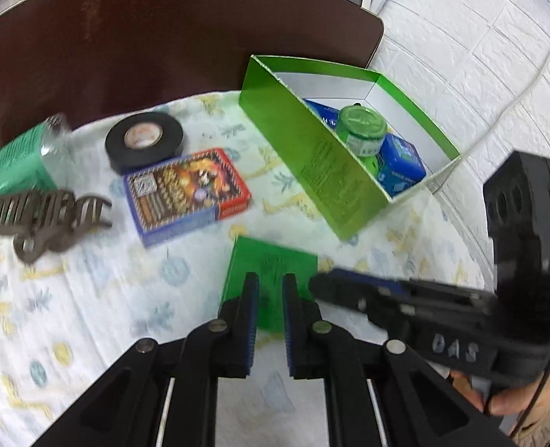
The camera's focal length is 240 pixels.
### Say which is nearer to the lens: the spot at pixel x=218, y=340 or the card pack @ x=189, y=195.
The spot at pixel x=218, y=340.

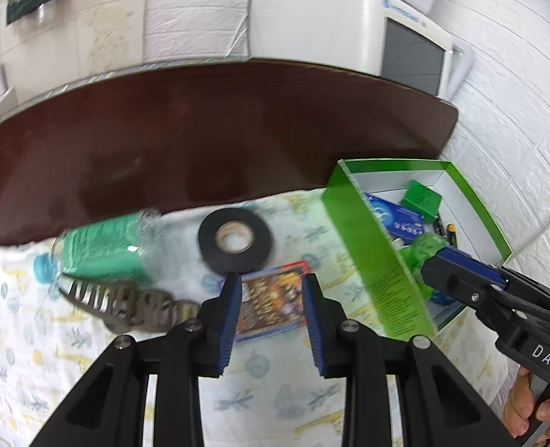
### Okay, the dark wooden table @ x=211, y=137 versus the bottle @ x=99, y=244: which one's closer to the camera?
The bottle.

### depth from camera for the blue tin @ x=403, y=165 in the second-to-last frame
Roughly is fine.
Approx. 21 centimeters.

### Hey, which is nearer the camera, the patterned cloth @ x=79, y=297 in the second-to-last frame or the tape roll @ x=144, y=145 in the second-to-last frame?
The patterned cloth.

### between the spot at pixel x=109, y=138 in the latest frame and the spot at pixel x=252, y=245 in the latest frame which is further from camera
The spot at pixel x=252, y=245 in the latest frame.

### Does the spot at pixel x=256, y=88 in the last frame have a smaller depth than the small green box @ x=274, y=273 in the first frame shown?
No.

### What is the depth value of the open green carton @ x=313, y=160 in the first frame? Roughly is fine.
Approx. 20 centimeters.

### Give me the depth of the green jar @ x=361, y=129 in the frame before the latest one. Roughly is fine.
Approx. 17 centimeters.

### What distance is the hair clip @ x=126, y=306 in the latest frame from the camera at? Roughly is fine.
Approx. 15 centimeters.

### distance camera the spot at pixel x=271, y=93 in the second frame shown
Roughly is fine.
Approx. 17 centimeters.

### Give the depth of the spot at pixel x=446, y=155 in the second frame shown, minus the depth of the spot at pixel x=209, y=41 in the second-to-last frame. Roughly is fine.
17 centimeters.

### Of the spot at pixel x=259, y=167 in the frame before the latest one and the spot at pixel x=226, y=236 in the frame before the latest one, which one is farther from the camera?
The spot at pixel x=259, y=167 in the frame before the latest one.

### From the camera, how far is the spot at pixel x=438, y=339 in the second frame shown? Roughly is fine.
Approx. 21 centimeters.

